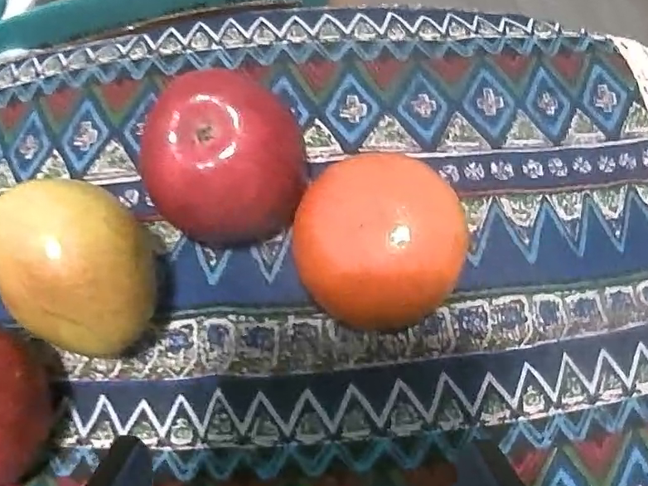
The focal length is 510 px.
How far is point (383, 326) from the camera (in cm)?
18.8
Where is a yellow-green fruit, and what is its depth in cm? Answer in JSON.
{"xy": [69, 264], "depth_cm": 16.4}
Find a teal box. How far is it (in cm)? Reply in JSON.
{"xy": [142, 5], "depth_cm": 35.2}
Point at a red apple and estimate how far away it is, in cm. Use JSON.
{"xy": [221, 153], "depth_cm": 18.2}
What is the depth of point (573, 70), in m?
0.234
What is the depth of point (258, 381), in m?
0.205
